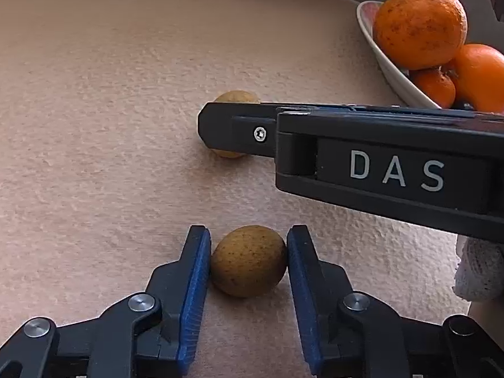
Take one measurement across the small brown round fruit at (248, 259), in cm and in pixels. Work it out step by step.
Physical span ≈ 2.5 cm
Endpoints: (248, 225), (248, 297)
Span in pixels = 297 - 225 = 72 px
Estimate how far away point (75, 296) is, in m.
0.097
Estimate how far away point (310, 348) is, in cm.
7.1
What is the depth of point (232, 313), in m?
0.110
